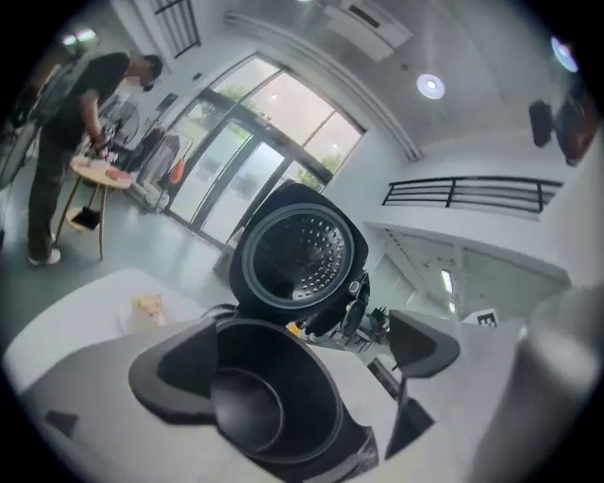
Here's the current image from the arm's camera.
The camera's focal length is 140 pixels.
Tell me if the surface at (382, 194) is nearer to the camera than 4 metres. yep
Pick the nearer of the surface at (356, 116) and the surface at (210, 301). the surface at (210, 301)
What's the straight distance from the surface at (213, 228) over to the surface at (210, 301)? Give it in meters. 1.71 metres
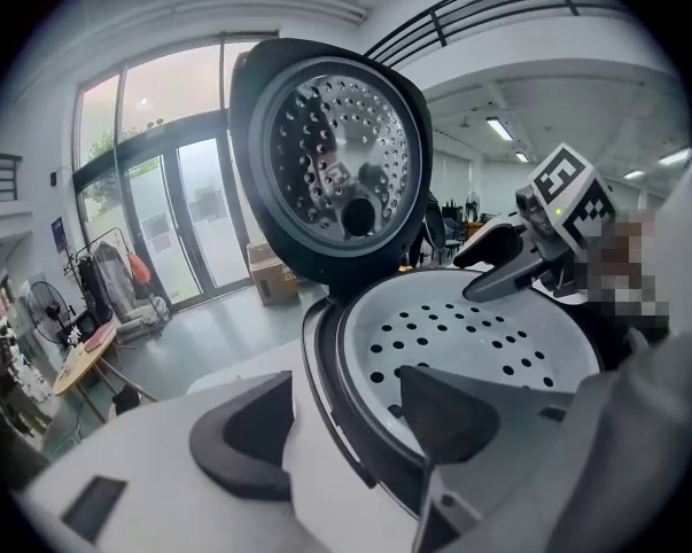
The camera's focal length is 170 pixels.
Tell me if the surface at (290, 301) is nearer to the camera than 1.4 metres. nope
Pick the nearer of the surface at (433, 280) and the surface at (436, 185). the surface at (433, 280)
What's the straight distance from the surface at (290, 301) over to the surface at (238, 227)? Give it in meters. 1.41 metres
